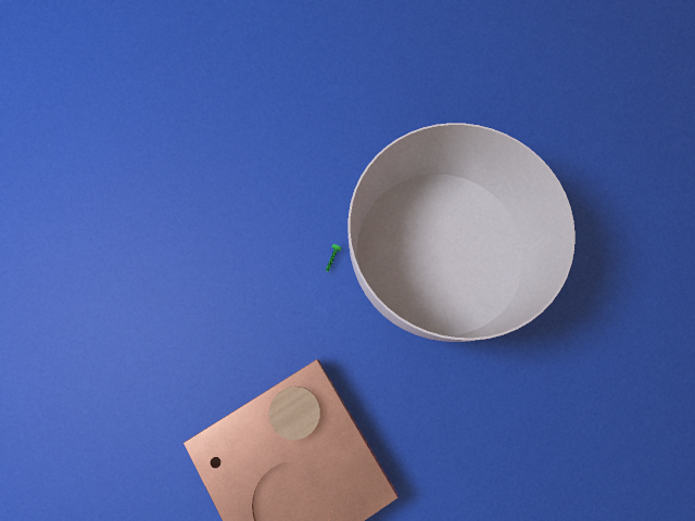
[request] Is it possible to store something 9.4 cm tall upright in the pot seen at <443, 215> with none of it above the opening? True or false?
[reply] False
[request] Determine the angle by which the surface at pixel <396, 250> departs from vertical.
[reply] 90°
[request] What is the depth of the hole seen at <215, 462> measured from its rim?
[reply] 1.2 cm
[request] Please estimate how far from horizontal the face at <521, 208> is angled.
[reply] 82°
